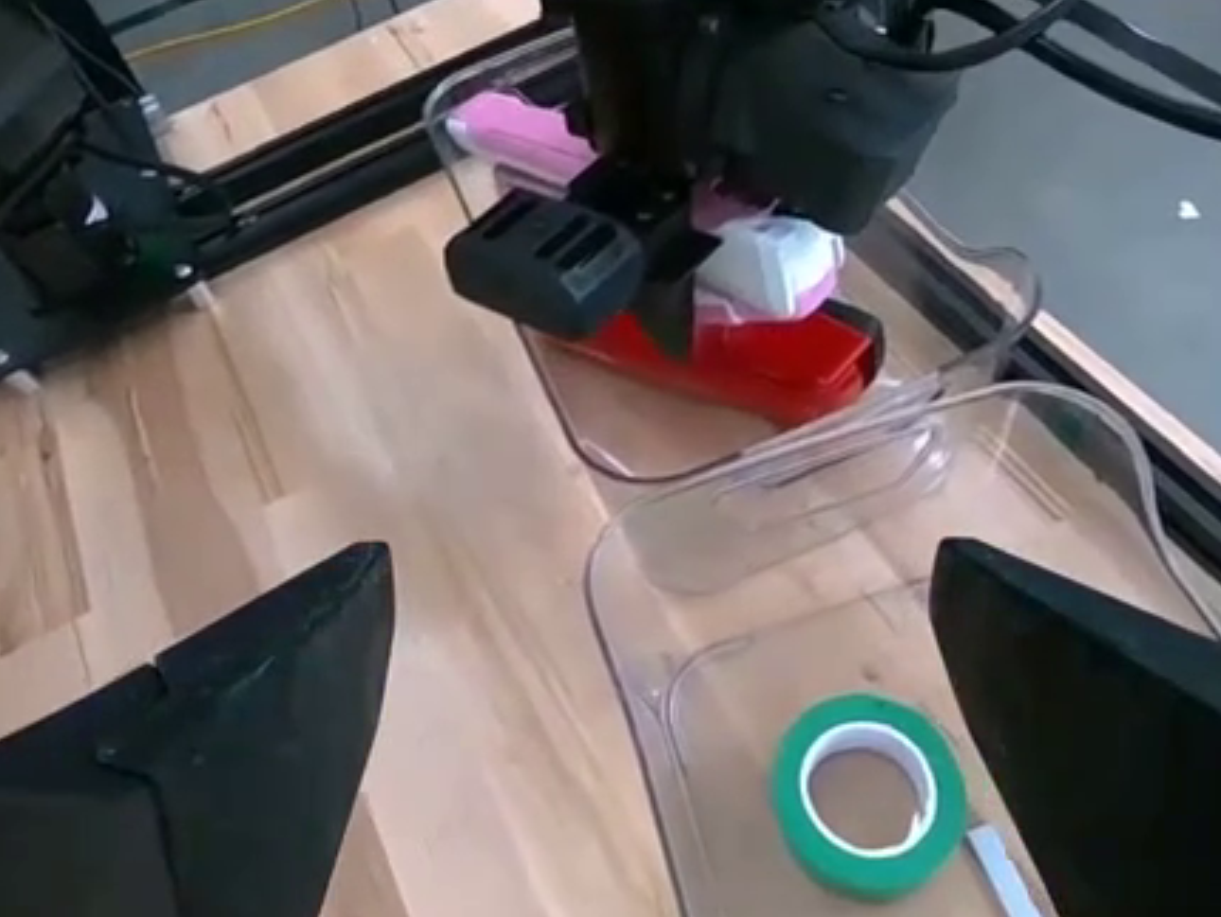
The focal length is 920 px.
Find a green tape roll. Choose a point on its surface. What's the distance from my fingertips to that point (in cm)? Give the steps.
Where the fingertips would meet: pixel (680, 574), depth: about 10.9 cm
Green tape roll: pixel (853, 719), depth: about 30.9 cm
Forward = object depth - fingertip depth = 30.9 - 10.9 = 20.0 cm
Right of the fingertips: about 7.8 cm
Down from the fingertips: about 8.3 cm
Total distance = sqrt(forward^2 + right^2 + down^2) = sqrt(20.0^2 + 7.8^2 + 8.3^2) = 23.0 cm
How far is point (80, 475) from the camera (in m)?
0.467
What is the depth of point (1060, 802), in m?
0.084
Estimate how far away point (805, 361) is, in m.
0.385
